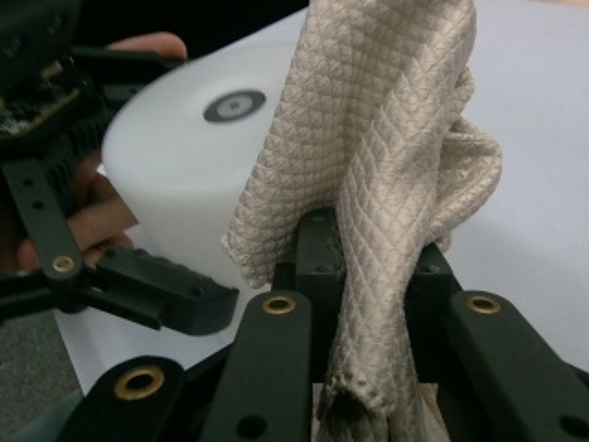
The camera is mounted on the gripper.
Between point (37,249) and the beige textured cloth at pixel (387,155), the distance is 4.6 inches.
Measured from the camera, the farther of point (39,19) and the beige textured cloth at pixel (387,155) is point (39,19).
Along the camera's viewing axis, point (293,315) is 2.7 inches out.
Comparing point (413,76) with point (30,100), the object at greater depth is point (30,100).
